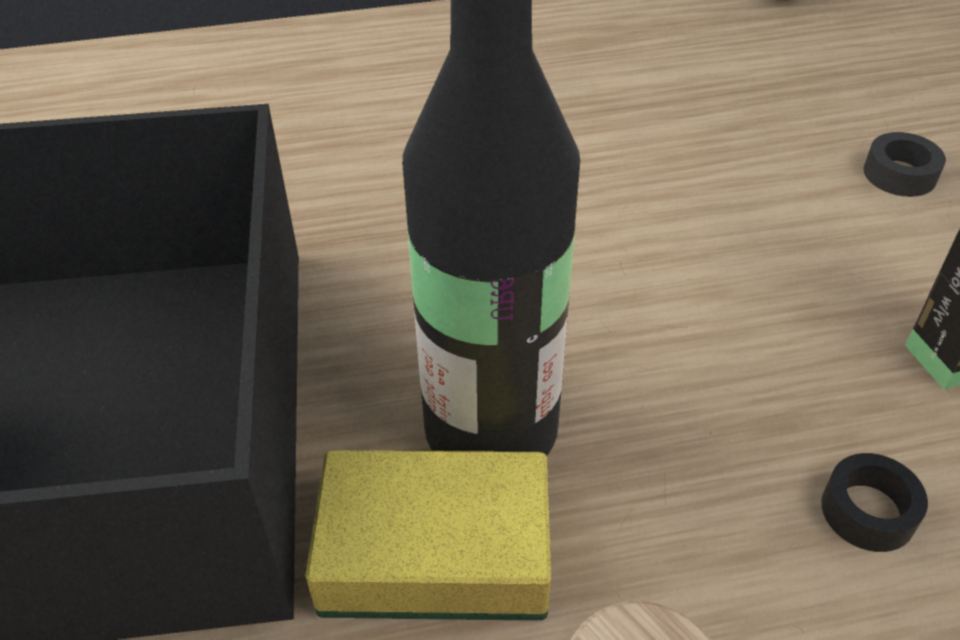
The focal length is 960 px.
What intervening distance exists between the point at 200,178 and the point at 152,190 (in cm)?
3.1

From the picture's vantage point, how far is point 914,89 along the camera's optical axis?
0.773m

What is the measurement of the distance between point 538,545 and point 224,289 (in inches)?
11.19

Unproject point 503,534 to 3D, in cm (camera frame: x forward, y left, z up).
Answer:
(45.2, -1.1, -10.1)

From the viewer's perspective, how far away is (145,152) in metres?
0.563

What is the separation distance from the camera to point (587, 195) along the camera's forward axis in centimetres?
68.5

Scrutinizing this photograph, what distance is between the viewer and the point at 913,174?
26.27 inches

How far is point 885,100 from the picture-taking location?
762 millimetres

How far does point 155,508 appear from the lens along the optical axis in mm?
386

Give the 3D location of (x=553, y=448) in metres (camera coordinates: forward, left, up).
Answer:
(0.534, -0.041, -0.071)

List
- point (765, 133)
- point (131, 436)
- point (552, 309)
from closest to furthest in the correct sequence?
point (552, 309) < point (131, 436) < point (765, 133)

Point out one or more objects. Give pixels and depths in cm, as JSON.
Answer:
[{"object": "sponge", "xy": [431, 536], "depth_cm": 45.2}]

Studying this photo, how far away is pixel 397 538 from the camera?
451 mm

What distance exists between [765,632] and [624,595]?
6.8 centimetres

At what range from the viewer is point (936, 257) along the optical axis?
637 millimetres

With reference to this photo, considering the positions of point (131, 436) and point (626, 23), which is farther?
point (626, 23)

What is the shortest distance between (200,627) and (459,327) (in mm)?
191

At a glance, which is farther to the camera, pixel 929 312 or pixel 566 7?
pixel 566 7
